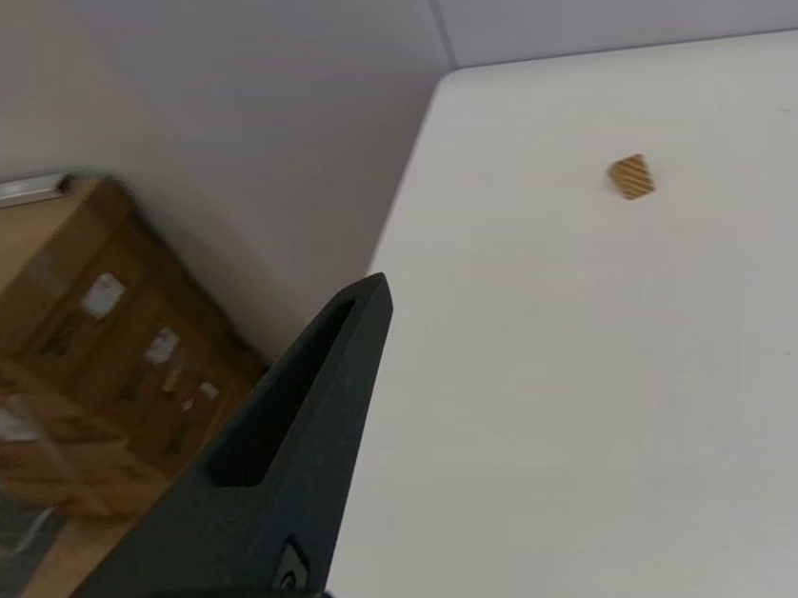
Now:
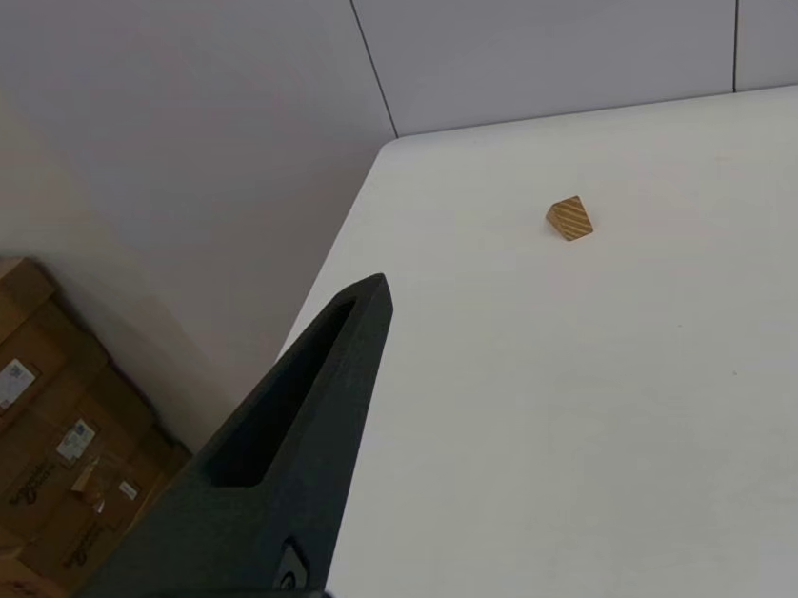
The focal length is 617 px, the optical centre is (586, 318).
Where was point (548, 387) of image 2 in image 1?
[607, 356]
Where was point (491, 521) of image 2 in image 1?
[555, 485]
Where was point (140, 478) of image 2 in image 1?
[219, 379]
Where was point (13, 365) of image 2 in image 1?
[103, 278]
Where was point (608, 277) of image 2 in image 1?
[668, 242]
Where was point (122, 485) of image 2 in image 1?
[204, 385]
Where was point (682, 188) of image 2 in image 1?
[745, 143]
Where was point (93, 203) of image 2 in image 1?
[164, 128]
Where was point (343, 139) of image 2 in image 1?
[401, 70]
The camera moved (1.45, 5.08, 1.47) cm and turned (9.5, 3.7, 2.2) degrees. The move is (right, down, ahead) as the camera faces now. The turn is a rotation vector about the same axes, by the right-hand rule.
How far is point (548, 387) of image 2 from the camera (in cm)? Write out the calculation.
Match in image 1: (607, 356)
Lens distortion: small
Without the rotation = (607, 356) rotated by (-9.5, -3.7, -2.2) degrees = (571, 461)
Parallax in y = 461 - 387 = 74 px
Pixels from centre = 461 - 318 = 143 px
Depth = (focal length * move down - pixels from centre * move ahead) / parallax = (617 * 5.08 - 143 * 1.47) / 74 = (3134.36 - 210.21) / 74 = 2924.15 / 74 = 39.5 cm
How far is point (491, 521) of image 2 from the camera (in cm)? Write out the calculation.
Match in image 1: (555, 485)
Lens distortion: small
Without the rotation = (555, 485) rotated by (-9.5, -3.7, -2.2) degrees = (521, 604)
Parallax in y = 604 - 521 = 83 px
Pixels from centre = 604 - 318 = 286 px
Depth = (focal length * move down - pixels from centre * move ahead) / parallax = (617 * 5.08 - 286 * 1.47) / 83 = (3134.36 - 420.42) / 83 = 2713.94 / 83 = 32.7 cm
